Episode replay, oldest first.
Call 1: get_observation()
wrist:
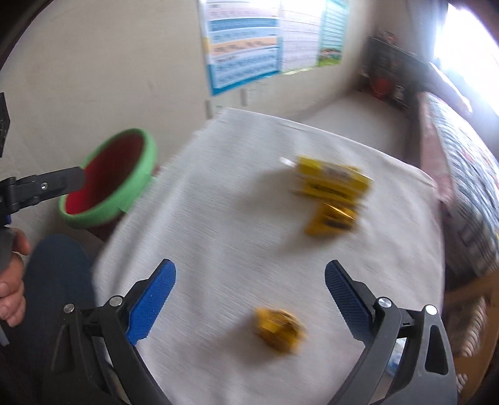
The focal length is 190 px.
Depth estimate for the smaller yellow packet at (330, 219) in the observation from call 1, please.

218 millimeters

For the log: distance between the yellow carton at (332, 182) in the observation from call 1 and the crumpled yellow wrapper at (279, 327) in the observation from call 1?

197 millimeters

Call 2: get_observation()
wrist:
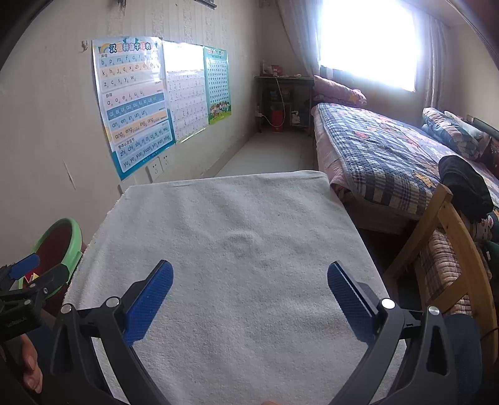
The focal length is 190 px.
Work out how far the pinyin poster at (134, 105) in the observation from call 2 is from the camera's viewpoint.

598 millimeters

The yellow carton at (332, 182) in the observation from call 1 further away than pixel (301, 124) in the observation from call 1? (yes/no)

no

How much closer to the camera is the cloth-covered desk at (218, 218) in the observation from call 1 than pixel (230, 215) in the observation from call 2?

104 millimeters

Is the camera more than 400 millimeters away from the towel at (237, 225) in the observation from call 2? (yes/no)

no

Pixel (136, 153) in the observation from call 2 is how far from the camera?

688 millimeters

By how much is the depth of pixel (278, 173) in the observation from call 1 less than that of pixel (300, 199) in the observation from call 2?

97 millimeters

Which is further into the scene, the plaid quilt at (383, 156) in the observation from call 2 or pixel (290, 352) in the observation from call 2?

the plaid quilt at (383, 156) in the observation from call 2

